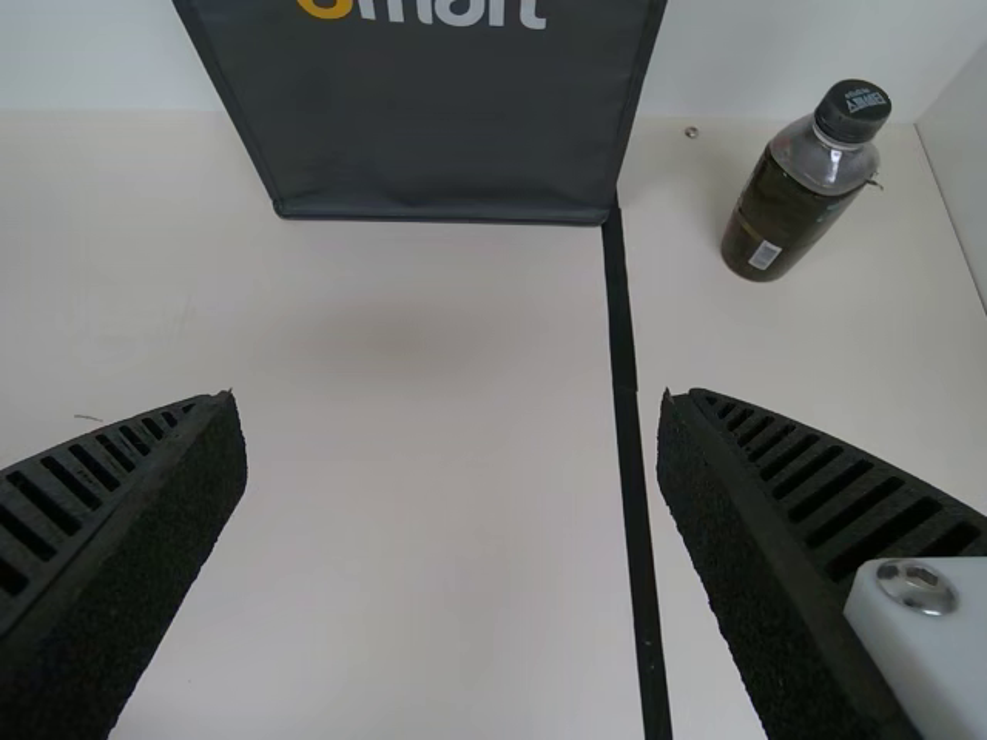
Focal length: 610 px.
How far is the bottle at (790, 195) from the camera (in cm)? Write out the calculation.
Actual size ≈ 16.6 cm
Opposite edges: (729, 267), (880, 90)
Size in the image = √((880 - 729)² + (267 - 90)²) = 233 px
Depth = focal length × actual size / size in the image = 610 × 16.6 / 233 = 43.5 cm
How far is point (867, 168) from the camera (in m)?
0.404
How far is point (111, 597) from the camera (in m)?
0.072
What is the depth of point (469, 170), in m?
0.488
